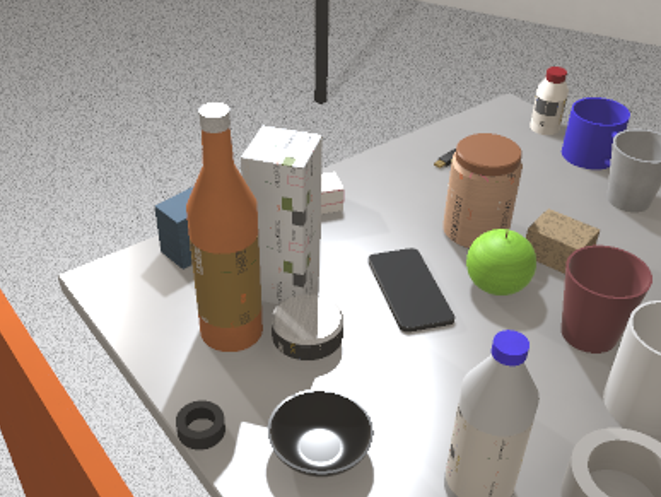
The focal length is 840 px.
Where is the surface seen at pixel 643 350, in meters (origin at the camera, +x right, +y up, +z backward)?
(0.308, -0.102, -0.850)

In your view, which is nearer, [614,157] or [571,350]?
[571,350]

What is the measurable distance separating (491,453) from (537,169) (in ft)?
2.076

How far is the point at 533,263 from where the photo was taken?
3.390 ft

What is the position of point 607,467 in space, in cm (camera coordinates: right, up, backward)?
(28.0, -22.2, -86.3)

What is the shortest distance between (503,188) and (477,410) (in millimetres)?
410

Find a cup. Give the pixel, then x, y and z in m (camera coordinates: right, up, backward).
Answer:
[596, 313], at (0.292, -0.072, -0.944)

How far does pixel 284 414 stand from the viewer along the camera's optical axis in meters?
0.885

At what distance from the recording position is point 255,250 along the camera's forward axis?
0.912 m

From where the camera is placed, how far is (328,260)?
111.5 centimetres

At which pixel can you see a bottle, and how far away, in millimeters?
(550,103), 1331 millimeters

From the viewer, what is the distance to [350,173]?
4.183 feet

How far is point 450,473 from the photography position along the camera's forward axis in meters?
0.817

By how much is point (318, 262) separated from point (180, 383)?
0.797 feet

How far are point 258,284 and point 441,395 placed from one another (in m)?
0.239

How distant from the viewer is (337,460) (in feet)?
2.819

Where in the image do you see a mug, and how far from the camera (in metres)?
(660, 380), 0.853 metres

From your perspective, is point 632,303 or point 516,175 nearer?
point 632,303

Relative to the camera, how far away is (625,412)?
0.901m
